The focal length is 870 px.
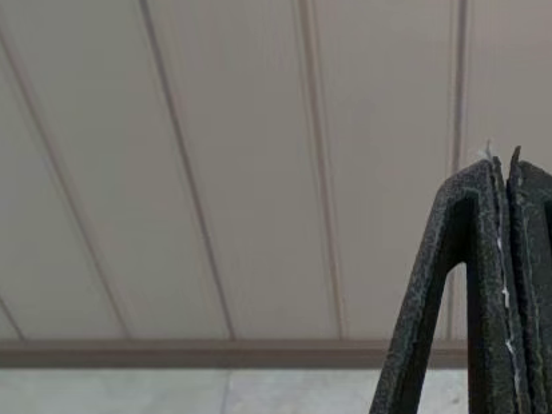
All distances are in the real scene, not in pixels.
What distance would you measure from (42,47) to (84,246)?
0.234 metres

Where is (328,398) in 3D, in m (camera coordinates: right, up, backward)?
(0.059, -0.209, -0.958)

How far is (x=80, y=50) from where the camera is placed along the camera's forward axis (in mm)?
717

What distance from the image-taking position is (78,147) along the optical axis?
79.5cm

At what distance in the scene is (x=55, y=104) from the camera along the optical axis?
0.762 meters

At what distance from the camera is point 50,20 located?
2.301 ft

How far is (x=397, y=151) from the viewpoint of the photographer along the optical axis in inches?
29.75

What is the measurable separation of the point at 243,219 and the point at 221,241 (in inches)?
1.58

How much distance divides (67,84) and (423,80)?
0.937 feet

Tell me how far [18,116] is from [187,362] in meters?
0.354

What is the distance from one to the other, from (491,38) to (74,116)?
351 millimetres

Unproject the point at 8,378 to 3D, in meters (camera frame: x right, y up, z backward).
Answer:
(-0.288, -0.190, -1.025)

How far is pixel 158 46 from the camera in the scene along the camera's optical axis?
70.6 cm

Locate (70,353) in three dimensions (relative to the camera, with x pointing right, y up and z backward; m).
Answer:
(-0.221, -0.162, -1.016)

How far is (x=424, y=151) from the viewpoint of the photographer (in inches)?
29.59

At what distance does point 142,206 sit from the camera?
839 millimetres

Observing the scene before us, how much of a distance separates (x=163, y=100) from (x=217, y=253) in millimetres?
189

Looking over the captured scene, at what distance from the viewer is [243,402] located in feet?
3.162
